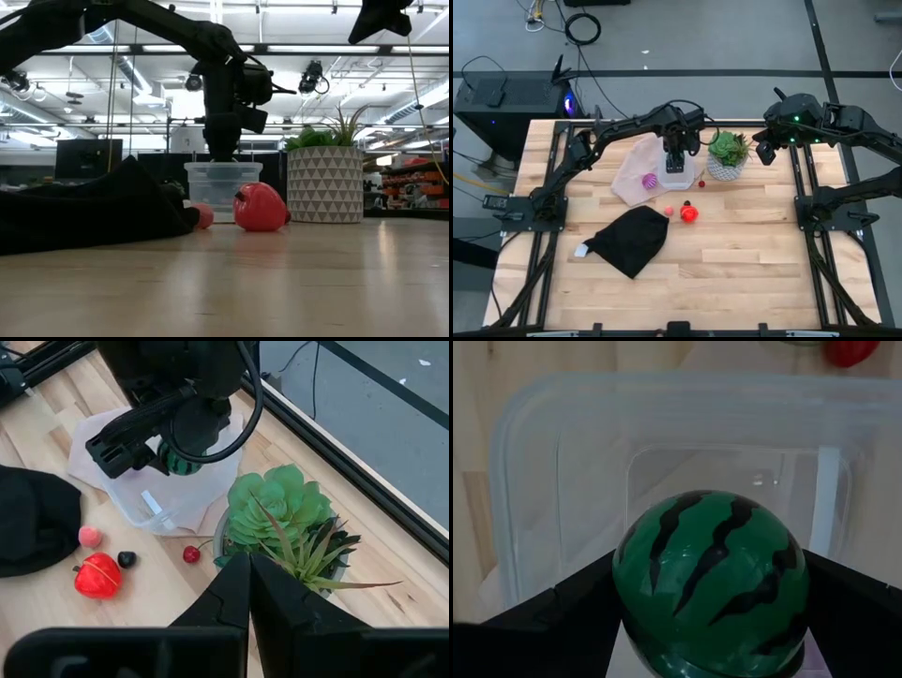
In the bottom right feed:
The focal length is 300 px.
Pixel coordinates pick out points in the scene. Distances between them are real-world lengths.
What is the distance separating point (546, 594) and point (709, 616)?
1.53 inches

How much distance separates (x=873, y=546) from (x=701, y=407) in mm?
130

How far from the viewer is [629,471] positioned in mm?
166

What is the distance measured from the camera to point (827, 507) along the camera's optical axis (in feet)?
0.558

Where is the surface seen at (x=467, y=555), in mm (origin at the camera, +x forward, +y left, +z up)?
(178, 123, -27)

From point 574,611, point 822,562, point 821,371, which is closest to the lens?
point 574,611

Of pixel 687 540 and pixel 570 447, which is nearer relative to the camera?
pixel 687 540

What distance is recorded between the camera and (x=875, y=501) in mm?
171

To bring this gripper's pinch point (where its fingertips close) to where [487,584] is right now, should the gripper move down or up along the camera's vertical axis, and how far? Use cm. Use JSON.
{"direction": "down", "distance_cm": 2.4}

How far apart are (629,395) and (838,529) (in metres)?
0.139

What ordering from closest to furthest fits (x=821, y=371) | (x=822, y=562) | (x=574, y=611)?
(x=574, y=611) < (x=822, y=562) < (x=821, y=371)

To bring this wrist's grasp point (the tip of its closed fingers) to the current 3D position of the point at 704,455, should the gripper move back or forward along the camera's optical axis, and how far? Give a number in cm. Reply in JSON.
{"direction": "forward", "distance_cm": 5.4}

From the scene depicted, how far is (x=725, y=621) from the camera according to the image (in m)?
0.072

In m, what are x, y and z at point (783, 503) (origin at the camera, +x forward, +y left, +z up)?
(0.169, -0.059, 0.003)

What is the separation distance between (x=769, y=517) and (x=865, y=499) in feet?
0.391

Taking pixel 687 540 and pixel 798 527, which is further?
pixel 798 527

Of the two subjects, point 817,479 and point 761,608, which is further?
point 817,479

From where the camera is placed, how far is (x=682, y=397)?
156 millimetres

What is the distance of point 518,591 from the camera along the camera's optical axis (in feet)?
0.587

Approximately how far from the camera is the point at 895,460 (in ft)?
0.543

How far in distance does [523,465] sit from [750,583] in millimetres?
144

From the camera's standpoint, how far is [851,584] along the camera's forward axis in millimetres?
73

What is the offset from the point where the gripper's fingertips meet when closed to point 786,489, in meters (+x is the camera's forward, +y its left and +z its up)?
(0.058, -0.048, 0.031)

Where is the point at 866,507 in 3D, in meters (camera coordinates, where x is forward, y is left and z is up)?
(0.172, -0.110, 0.001)

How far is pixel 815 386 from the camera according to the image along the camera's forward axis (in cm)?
15.5

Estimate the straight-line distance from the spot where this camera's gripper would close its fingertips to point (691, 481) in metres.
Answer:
0.068

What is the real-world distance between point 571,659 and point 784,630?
0.163 feet
